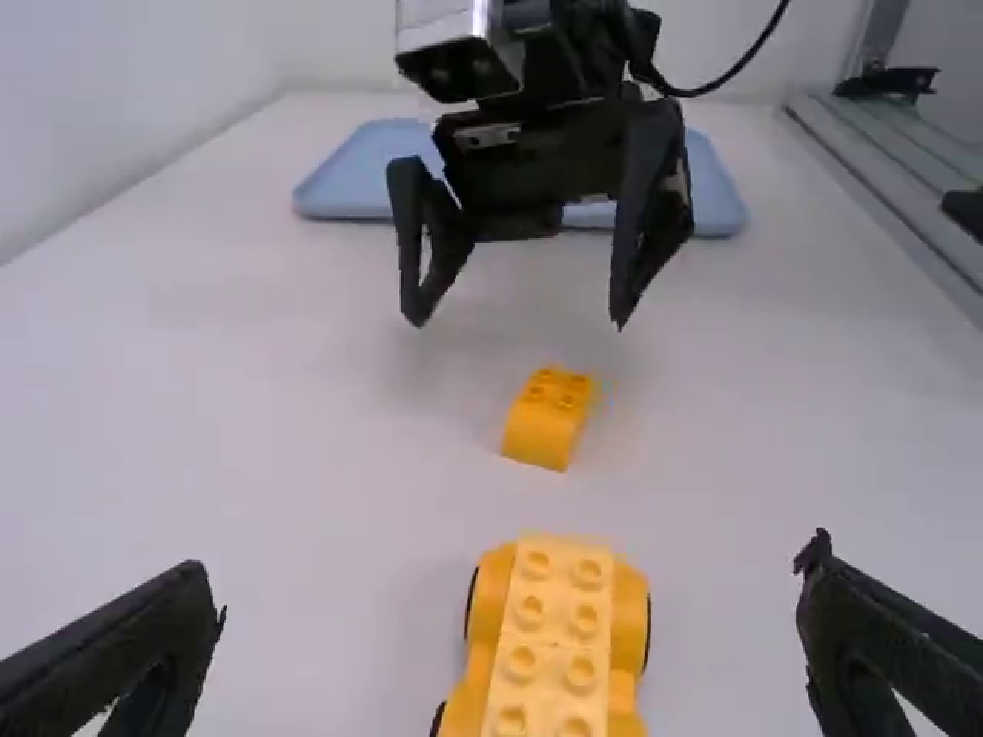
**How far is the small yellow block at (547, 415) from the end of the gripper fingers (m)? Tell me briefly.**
Approximately 0.182 m.

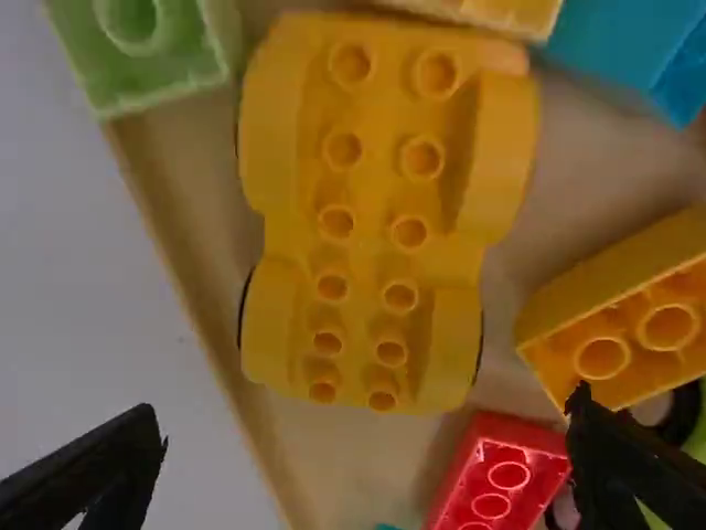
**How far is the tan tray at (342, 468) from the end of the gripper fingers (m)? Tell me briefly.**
Approximately 0.086 m.

